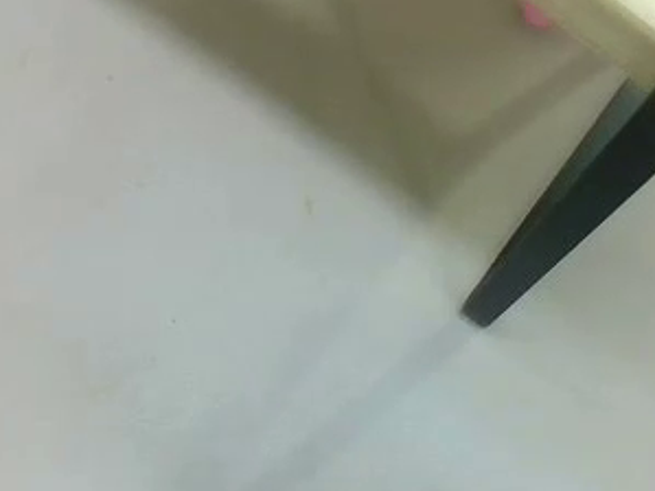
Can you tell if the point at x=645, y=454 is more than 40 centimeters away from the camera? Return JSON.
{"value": false}

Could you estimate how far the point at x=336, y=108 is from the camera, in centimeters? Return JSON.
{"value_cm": 29.0}

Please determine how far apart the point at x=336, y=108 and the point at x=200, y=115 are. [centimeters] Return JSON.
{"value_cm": 5.0}

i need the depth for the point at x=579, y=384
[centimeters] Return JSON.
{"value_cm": 26.5}

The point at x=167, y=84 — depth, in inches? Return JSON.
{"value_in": 11.4}

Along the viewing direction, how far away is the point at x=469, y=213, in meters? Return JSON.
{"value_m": 0.281}

